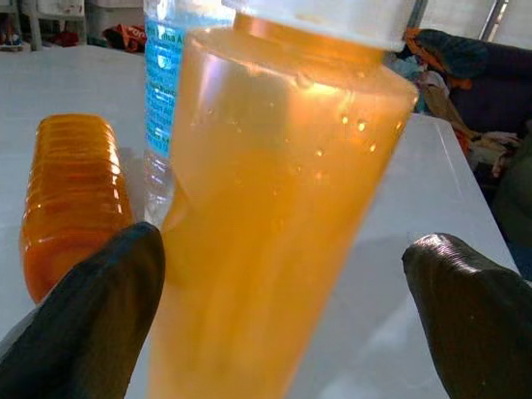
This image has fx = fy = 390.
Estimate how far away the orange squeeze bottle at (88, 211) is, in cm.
20.4
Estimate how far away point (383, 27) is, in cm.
7.5
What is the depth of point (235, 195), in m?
0.079
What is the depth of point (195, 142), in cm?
8.0
